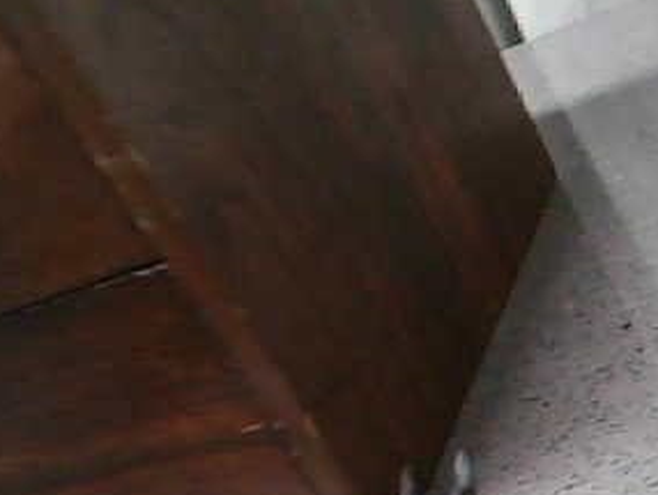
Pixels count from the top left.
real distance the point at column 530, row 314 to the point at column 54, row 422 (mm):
181
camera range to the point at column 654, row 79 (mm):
589
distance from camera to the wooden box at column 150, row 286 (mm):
313
